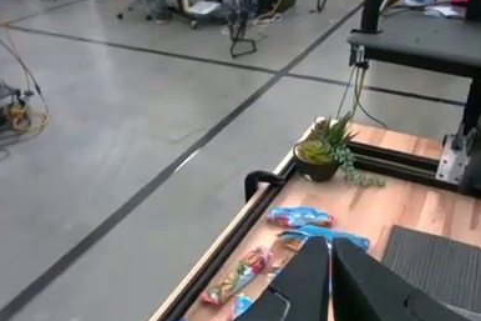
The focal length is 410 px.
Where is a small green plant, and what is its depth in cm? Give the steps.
Pixel: (314, 150)
Edge pixels: (297, 152), (332, 152)
Size in the image = 332 - 297 = 35 px
Actual size ~ 7.0 cm
Distance = focal length * actual size / size in the image = 410 * 7.0 / 35 = 82.0 cm
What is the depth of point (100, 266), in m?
1.776
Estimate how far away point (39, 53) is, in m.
3.803
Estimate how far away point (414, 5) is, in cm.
129.7
